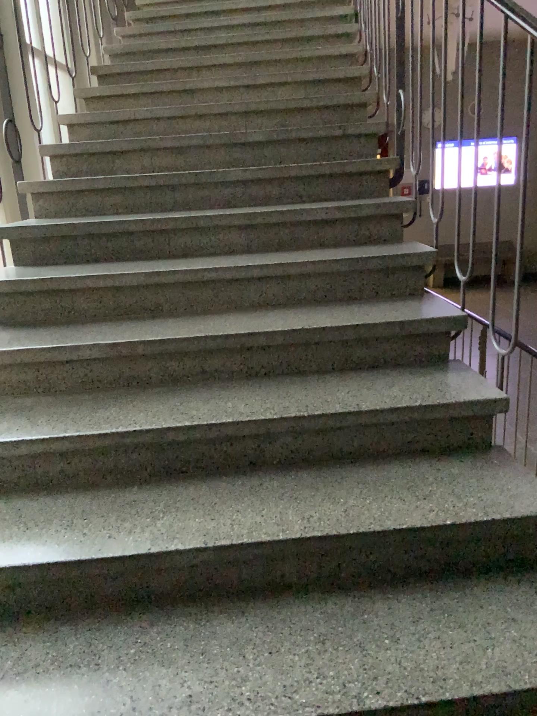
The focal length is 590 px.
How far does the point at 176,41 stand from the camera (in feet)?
12.7

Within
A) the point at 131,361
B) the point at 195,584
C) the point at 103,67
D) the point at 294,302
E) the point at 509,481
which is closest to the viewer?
the point at 195,584

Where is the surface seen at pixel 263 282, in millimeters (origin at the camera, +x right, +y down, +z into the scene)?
(-15, -237, 2072)

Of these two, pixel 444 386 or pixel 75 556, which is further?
pixel 444 386

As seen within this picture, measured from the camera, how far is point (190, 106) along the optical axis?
10.2 feet

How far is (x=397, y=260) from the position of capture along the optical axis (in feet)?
6.84

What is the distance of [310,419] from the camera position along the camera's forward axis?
1.56 m

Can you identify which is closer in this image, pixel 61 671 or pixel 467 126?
pixel 61 671

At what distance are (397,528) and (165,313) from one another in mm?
1093

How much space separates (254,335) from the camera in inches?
71.7

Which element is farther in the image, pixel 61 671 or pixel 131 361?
pixel 131 361

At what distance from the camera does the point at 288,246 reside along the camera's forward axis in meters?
2.29

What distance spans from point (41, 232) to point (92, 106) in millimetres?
1300

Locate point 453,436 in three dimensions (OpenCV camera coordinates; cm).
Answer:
(51, 24, 162)

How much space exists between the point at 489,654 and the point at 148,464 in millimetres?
910

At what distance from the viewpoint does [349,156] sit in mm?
2660

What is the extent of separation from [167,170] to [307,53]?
144 cm

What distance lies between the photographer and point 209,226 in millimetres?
2346

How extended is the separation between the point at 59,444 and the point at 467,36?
63.7 inches

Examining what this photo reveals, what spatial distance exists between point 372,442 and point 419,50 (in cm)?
142

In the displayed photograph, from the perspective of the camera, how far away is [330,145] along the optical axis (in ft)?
8.96

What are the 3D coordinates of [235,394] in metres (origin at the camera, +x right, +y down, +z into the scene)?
(-0.09, 0.13, 1.71)

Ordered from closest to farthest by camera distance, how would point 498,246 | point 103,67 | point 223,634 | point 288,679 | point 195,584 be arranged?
point 288,679, point 223,634, point 195,584, point 498,246, point 103,67
